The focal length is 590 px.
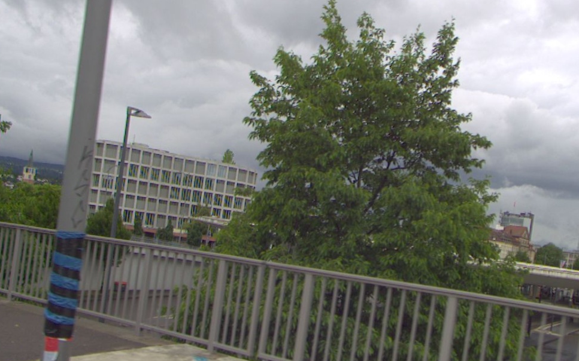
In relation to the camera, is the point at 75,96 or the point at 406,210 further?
the point at 406,210

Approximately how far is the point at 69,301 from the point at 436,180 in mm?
8193

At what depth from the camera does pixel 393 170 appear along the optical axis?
12850 millimetres

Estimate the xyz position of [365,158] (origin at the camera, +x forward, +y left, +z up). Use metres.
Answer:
(10.60, -1.38, 0.37)

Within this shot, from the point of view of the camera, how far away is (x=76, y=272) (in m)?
3.40

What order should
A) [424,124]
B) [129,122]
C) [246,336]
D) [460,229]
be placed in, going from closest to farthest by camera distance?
1. [460,229]
2. [246,336]
3. [424,124]
4. [129,122]

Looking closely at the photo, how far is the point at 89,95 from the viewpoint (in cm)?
349

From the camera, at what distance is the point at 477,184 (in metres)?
13.2

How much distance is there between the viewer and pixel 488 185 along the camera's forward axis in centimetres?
1314

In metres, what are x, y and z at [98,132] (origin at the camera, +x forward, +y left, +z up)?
(3.47, 1.07, 0.26)

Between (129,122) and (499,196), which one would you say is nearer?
(499,196)

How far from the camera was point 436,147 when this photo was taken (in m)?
10.2

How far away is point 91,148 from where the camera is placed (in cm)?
346

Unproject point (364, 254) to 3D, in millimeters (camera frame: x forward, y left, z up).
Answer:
(12065, -1563, -1470)

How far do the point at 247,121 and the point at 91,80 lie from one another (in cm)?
701

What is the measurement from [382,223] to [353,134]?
301 centimetres

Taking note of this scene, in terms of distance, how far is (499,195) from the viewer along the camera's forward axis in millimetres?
13224

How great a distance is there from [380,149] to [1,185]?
828cm

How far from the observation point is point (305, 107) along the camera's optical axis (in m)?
9.72

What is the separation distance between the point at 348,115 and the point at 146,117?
6005 mm

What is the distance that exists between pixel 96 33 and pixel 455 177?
826 cm

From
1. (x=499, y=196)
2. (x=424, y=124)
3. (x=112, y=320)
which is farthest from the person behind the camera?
(x=499, y=196)

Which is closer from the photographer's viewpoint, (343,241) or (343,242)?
(343,241)
